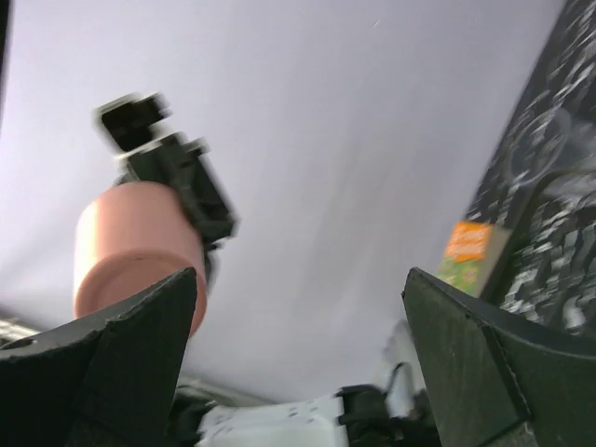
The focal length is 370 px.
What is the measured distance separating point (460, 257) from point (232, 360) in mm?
544

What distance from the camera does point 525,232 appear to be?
0.495 metres

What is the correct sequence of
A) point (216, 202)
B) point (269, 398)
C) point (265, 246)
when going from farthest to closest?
1. point (269, 398)
2. point (265, 246)
3. point (216, 202)

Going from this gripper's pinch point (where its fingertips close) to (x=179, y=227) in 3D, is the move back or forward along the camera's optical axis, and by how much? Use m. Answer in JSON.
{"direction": "forward", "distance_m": 0.074}

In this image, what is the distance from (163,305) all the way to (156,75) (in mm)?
699

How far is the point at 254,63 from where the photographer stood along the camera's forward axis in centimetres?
68.7

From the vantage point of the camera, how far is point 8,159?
0.734 meters

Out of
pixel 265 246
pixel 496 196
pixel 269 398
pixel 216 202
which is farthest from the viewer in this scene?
pixel 269 398

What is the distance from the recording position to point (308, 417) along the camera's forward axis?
484mm

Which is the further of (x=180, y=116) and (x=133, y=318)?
(x=180, y=116)

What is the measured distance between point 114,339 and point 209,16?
0.729m

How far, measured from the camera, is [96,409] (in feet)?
0.256

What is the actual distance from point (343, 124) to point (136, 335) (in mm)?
666

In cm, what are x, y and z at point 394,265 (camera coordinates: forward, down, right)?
(77.3, 8.1, 19.6)

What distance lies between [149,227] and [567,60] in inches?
25.30

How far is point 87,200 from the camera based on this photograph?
29.51 inches

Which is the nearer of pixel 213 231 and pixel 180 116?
pixel 213 231

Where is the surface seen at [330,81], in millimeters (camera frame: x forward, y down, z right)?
(692, -278, 54)

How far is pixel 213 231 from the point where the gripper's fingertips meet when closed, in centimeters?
16.7

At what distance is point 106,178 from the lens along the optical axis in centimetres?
73.7

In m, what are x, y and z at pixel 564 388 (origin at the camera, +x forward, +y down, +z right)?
(0.058, 0.026, 0.042)

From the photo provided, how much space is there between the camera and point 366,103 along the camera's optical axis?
0.699 m

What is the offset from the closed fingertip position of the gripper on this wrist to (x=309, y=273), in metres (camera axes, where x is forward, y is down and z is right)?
(0.631, 0.078, 0.019)

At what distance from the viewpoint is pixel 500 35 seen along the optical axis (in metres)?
0.665

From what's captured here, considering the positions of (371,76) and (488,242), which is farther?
(371,76)

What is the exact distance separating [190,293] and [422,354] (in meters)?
0.088

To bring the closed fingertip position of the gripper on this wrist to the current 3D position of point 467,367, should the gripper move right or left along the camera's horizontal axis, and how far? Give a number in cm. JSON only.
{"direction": "right", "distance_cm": 4.4}
